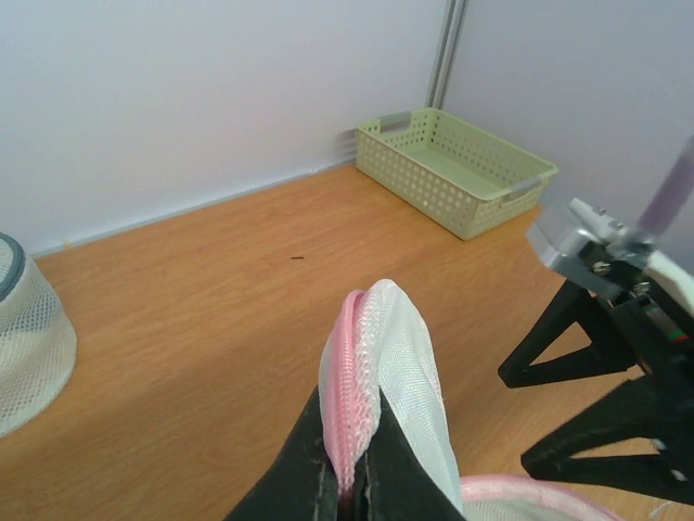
[request] What is the depth value of the spot at pixel (54, 408) in inches? Reply in plain English.
[reply] The spot at pixel (54, 408) appears at a camera distance of 15.1 inches.
[request] What is the Euclidean distance between the spot at pixel (18, 394) and the spot at pixel (115, 92) in inches? Reply in plain English.
[reply] The distance of the spot at pixel (18, 394) from the spot at pixel (115, 92) is about 13.7 inches.
[request] From where this photo was taken, how far away is the spot at pixel (590, 200) in inches? Reply in plain English.
[reply] From the lens, the spot at pixel (590, 200) is about 29.1 inches away.
[request] The spot at pixel (54, 408) and the spot at pixel (240, 195): distance in inches? Reply in plain English.
[reply] The real-world distance between the spot at pixel (54, 408) and the spot at pixel (240, 195) is approximately 15.8 inches.
